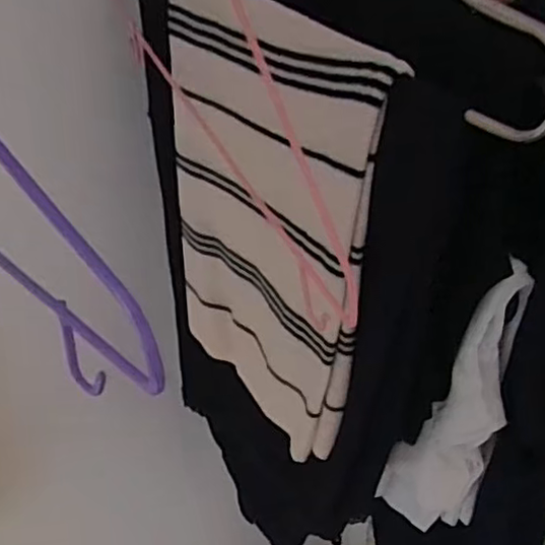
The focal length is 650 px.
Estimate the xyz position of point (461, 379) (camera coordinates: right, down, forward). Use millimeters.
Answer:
(129, 72, 428)

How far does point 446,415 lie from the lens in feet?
1.46

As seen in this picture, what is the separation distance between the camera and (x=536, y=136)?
288mm

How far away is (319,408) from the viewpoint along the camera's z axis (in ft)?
1.44

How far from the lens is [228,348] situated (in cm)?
54.4

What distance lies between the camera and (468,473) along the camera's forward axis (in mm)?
486

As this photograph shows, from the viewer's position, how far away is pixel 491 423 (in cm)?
43.2

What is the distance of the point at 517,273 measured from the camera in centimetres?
40.0

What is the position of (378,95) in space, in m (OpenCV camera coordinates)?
(0.056, -0.085, 0.352)

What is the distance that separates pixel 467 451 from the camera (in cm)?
45.7

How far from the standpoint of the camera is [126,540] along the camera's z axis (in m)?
1.04
